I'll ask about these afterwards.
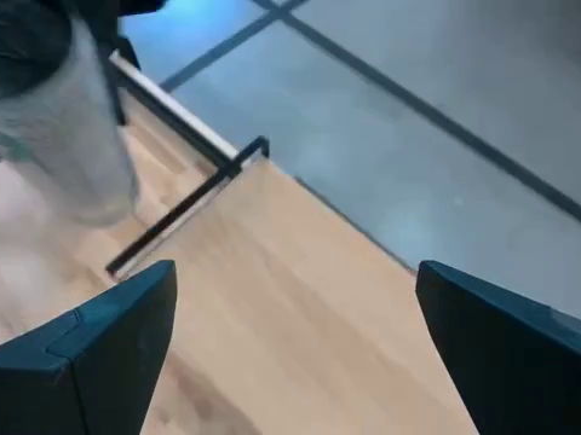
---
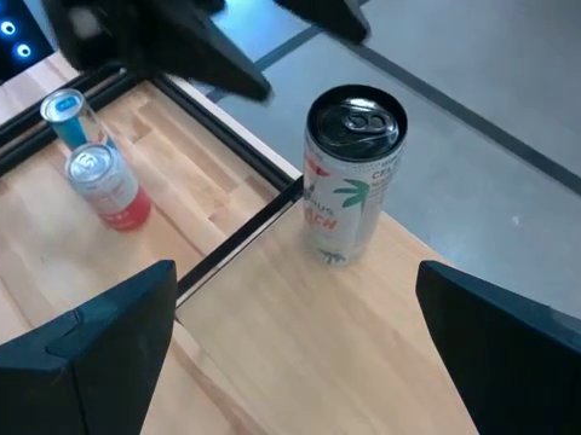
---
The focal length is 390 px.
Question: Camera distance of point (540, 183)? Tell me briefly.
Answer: 1.51m from the camera.

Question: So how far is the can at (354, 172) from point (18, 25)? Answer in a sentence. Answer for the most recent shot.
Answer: My estimate is 2.14m.

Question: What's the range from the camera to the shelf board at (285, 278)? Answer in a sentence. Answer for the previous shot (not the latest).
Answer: It's about 0.38m away.

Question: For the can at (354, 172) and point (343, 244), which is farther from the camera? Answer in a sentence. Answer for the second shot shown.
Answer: That would be point (343, 244).

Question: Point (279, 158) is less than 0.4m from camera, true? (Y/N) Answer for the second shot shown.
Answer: N

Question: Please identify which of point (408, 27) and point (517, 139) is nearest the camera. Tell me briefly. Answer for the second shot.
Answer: Going with point (517, 139).

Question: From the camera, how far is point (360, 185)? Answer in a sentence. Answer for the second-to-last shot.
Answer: Point (360, 185) sits about 1.56m away.

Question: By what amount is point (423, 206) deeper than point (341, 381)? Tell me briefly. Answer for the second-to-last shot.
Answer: Something like 1.19m.

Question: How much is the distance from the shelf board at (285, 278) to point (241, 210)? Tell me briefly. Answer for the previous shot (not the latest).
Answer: Around 0.08m, point to point.

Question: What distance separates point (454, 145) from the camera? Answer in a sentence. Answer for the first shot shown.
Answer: That's 1.67m.

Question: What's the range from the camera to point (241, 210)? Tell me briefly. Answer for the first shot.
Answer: Estimated at 0.41m.

